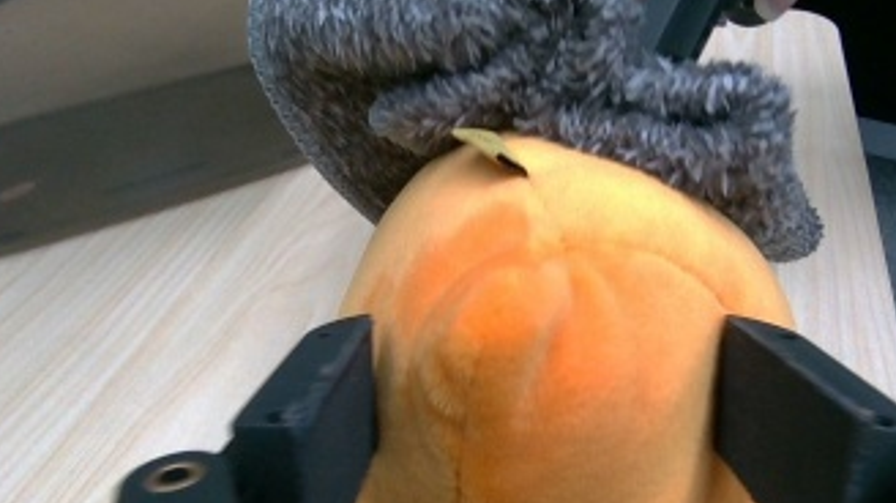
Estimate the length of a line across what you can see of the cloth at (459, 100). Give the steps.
Actual size ≈ 11.2 cm
Endpoints: (260, 80), (790, 134)
Size in the image = √((790 − 260)² + (134 − 80)²) = 533 px
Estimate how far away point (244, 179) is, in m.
0.296
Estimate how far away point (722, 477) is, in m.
0.094
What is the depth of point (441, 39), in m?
0.113
